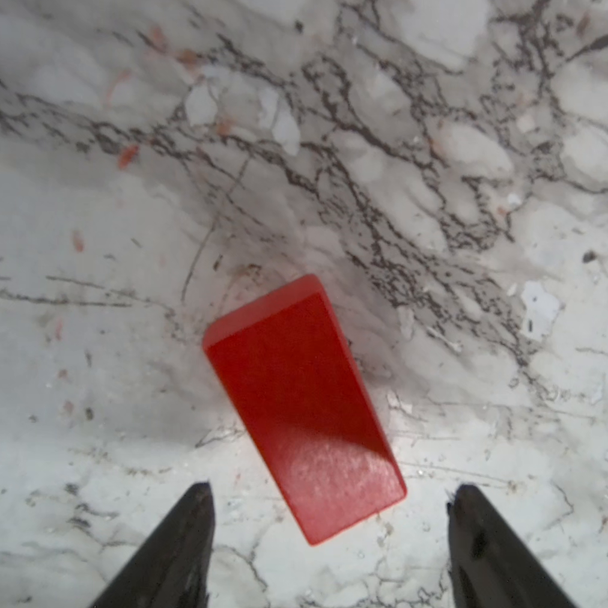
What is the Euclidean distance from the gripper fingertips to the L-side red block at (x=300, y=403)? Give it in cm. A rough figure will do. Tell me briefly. The distance from the fingertips to the L-side red block at (x=300, y=403) is 2cm.
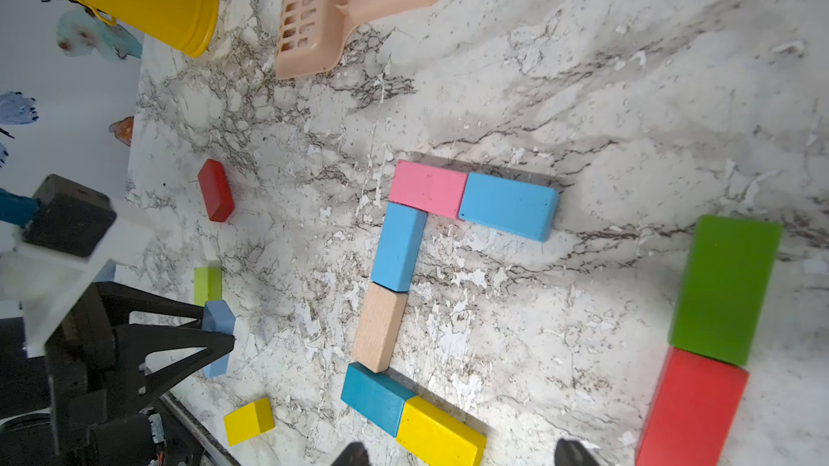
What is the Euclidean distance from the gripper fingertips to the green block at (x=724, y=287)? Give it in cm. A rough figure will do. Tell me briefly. The distance from the fingertips to the green block at (x=724, y=287) is 14cm.
